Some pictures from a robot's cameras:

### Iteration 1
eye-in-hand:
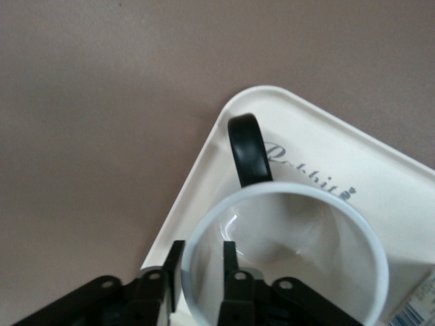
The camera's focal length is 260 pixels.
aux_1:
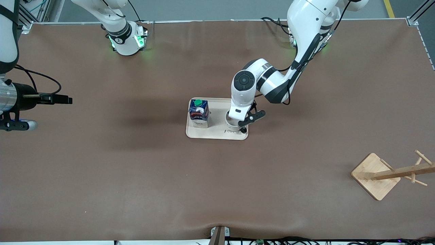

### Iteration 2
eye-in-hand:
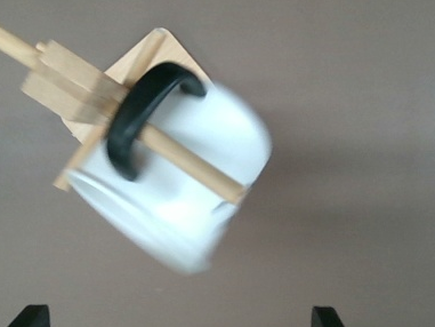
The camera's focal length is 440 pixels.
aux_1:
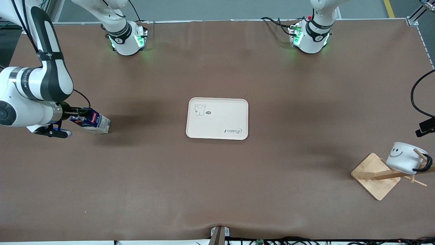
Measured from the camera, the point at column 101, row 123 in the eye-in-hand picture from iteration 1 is 8.1 inches away.
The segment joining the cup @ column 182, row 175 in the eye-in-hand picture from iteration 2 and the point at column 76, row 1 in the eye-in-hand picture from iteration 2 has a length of 14.9 inches.
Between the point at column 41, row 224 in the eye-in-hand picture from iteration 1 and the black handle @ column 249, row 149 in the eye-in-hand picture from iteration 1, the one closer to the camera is the black handle @ column 249, row 149 in the eye-in-hand picture from iteration 1.
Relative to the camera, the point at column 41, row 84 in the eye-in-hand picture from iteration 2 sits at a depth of 7.1 inches.
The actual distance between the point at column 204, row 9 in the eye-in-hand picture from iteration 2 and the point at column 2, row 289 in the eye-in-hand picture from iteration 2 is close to 16.1 inches.
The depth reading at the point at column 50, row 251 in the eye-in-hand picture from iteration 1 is 9.1 inches.
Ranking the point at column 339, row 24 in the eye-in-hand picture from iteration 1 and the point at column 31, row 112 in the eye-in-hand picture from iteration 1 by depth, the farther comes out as the point at column 31, row 112 in the eye-in-hand picture from iteration 1.
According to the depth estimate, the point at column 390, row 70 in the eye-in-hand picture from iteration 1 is 7.1 inches from the camera.
